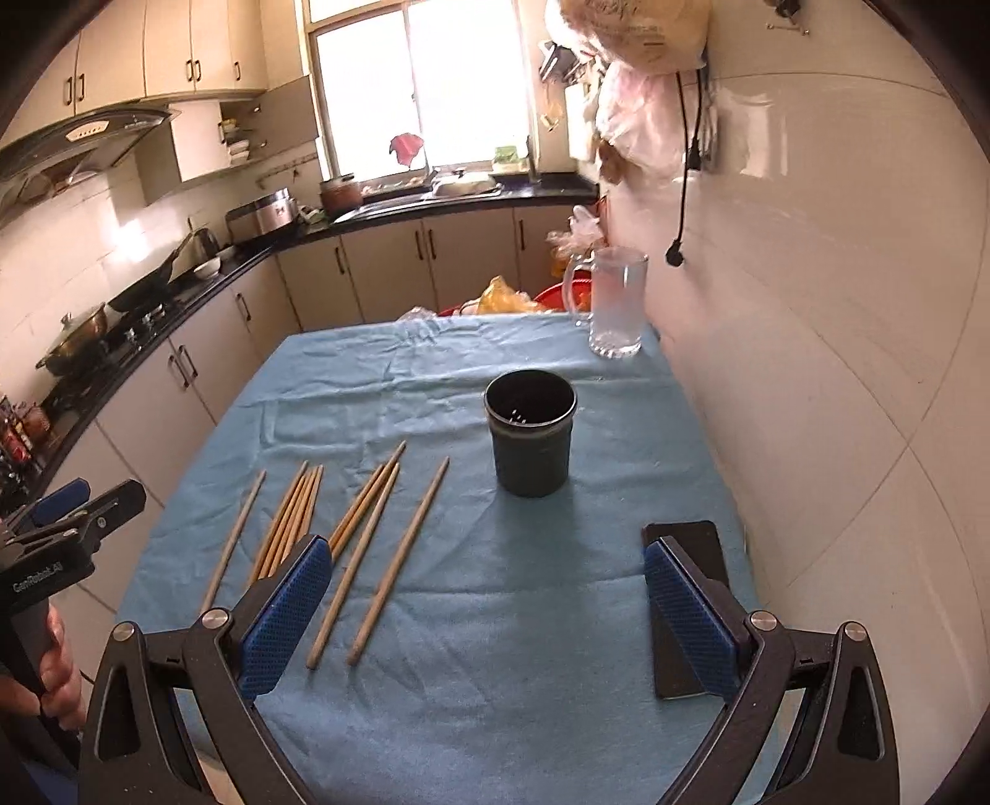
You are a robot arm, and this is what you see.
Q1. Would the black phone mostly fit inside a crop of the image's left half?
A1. No

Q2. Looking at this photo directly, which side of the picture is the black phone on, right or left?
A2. Right

